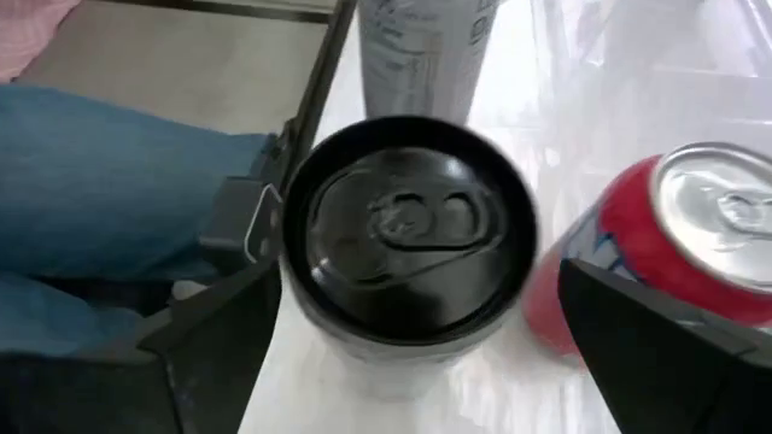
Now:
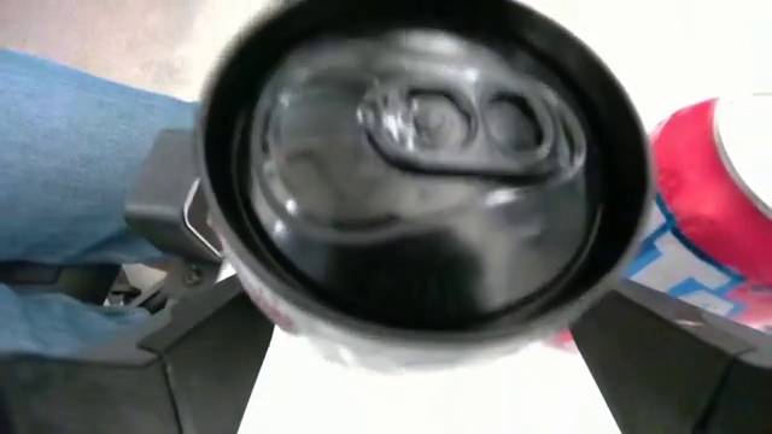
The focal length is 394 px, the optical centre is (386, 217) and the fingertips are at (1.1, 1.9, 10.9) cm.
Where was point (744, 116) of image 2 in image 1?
[673, 175]
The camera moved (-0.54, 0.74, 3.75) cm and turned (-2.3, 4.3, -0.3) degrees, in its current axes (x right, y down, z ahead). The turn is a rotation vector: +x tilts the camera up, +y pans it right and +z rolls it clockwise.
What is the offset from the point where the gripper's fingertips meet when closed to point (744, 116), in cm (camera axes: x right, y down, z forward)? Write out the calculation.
Same point in image 1: (673, 175)
Lens distortion: small
Corrected for the turn = (673, 175) rotated by (2.3, -4.3, 0.3) degrees = (631, 163)
Shift in x = 631 - 744 = -113 px
Pixels from centre = 631 - 386 = 245 px
Depth = (focal length × move right - pixels from centre × move ahead) / shift = (394 × (-0.54) - 245 × 3.75) / (-113) = (-212.76 - 918.75) / (-113) = -1131.51 / (-113) = 10.0 cm
Right of the camera = (x - centre x) × depth / focal length = (744 - 386) × 10.0 / 394 = 9.1 cm
Down from the camera = (y - centre y) × depth / focal length = (116 - 217) × 10.0 / 394 = -2.6 cm
Offset = (right, down, depth) - fingertips = (9.1, -2.6, 10.0) - (1.1, 1.9, 10.9) = (8.0, -4.5, -0.9) cm
Would closing now pinch that exact spot? no
